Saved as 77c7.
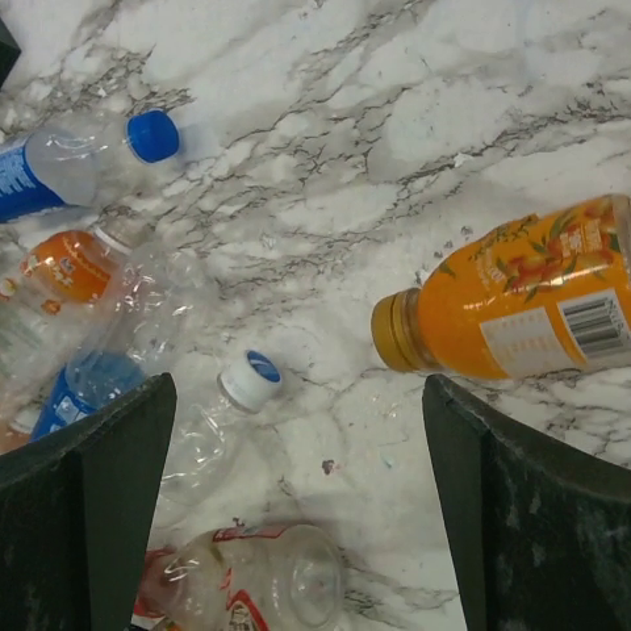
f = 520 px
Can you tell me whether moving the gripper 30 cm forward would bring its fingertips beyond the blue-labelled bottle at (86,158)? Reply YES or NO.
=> YES
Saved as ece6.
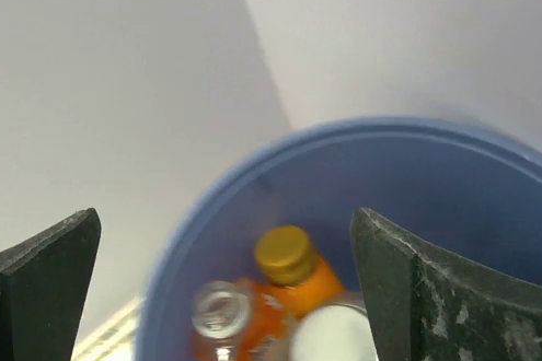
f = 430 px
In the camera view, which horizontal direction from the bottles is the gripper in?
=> left
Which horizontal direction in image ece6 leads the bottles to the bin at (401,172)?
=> right
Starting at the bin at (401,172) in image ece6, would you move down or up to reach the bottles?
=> down
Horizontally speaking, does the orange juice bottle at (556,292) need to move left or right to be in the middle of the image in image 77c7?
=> left
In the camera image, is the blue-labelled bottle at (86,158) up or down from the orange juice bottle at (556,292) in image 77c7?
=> up
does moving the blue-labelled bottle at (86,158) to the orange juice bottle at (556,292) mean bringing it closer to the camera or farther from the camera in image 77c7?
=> closer
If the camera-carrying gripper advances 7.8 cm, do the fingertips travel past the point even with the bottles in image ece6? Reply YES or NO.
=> YES
